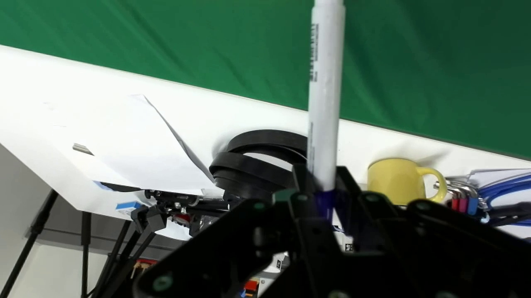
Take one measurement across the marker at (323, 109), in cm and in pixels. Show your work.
Real size: about 1.4 cm
Opposite edges: (308, 108), (339, 110)
Size in the image = sqrt((339 - 308)^2 + (110 - 108)^2) = 31 px
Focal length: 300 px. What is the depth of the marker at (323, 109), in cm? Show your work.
Depth = focal length * real size / size in the image = 300 * 1.4 / 31 = 13.5 cm
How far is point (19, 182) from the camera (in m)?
1.448
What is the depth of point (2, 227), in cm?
138.1
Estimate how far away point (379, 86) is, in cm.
33.1
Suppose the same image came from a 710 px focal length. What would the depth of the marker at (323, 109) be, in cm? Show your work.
Depth = focal length * real size / size in the image = 710 * 1.4 / 31 = 32.1 cm
